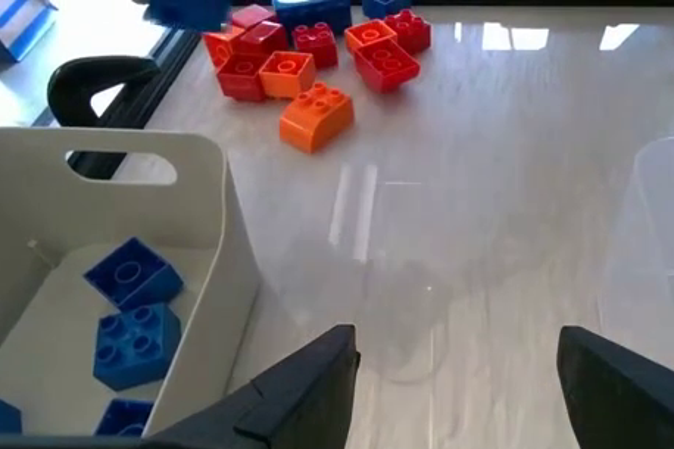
- the red block at (386, 65) or the white bin at (25, 221) nearer camera: white bin
- the small blue brick at (140, 331) or the orange brick at (317, 117) nearer camera: small blue brick
